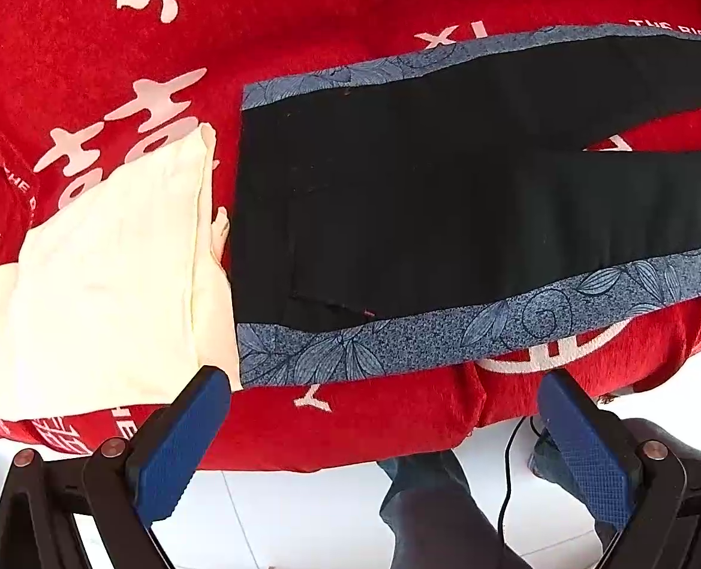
1. Tell me the distance from the viewpoint to the spot at pixel (359, 284). Answer in a sentence.
I'd say 29.7 centimetres.
2. Which is more close to camera, the spot at pixel (396, 320) or the spot at pixel (545, 520)? Tell me briefly.
Closer: the spot at pixel (396, 320)
3. Report the depth value at the spot at pixel (357, 469). Answer in a sentence.
It's 76.5 centimetres away.
4. What is the depth value of the spot at pixel (673, 359)? Tell me briefly.
Approximately 26.1 centimetres.
5. Find the distance between the spot at pixel (527, 405) and the camera. Tell me briefly.
About 30.5 centimetres from the camera.
6. Camera distance of the spot at pixel (358, 282)? Answer in a sentence.
The depth is 29.7 centimetres.
